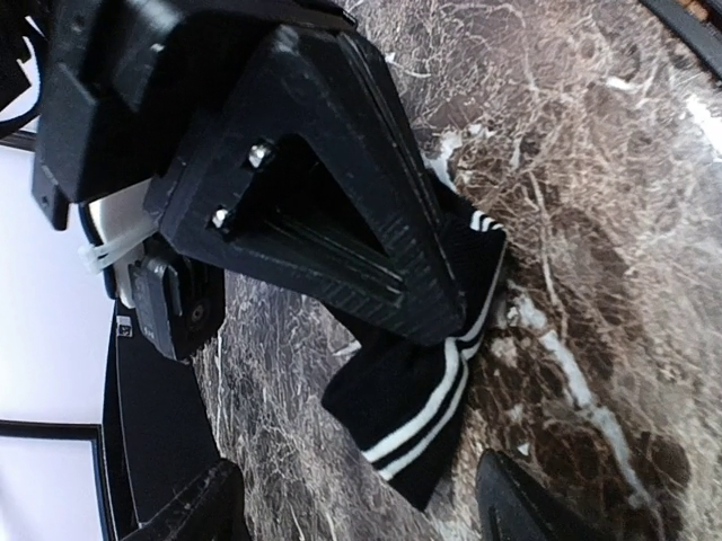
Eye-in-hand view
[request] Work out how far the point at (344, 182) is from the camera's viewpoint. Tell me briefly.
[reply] Estimated at 7.7cm.
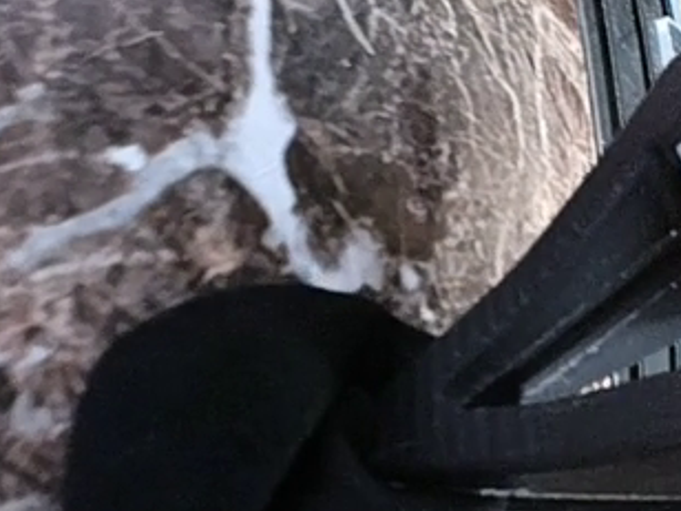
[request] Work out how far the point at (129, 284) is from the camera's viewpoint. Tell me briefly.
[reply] Estimated at 9.8cm.
